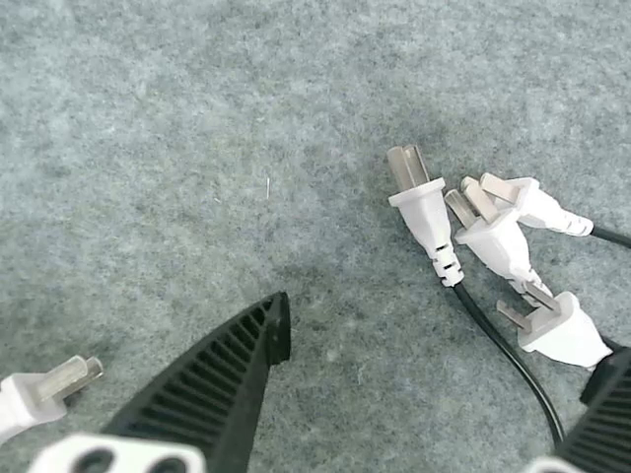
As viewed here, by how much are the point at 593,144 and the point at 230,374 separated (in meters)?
0.183

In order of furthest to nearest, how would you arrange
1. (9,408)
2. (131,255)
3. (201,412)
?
(131,255), (9,408), (201,412)

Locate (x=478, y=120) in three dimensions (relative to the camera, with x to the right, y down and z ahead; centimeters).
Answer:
(6.5, -4.9, 18.9)

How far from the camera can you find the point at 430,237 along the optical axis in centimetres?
16.4

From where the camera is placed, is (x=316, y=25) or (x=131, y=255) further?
(x=316, y=25)

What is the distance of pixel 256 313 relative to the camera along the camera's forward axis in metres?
0.124

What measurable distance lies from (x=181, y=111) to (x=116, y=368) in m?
0.095

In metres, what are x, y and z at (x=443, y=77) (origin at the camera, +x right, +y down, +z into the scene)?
(0.051, -0.069, 0.192)

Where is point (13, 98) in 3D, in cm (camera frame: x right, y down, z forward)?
(-11.4, -5.1, 16.1)

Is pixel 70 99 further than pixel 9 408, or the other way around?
pixel 70 99

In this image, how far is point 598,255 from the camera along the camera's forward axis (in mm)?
184

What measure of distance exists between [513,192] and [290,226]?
8.2 centimetres

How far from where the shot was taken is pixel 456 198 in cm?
17.1

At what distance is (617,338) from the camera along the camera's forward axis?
0.580ft

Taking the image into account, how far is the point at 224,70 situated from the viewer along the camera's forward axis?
178mm

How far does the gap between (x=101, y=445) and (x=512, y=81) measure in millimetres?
201

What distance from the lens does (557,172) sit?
0.622ft

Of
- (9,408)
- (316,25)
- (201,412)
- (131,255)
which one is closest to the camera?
(201,412)

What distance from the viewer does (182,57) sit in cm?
17.6

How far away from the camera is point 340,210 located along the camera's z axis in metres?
0.171

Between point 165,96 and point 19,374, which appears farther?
point 165,96

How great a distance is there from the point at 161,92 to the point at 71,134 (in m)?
0.036

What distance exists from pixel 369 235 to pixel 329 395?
0.060 m
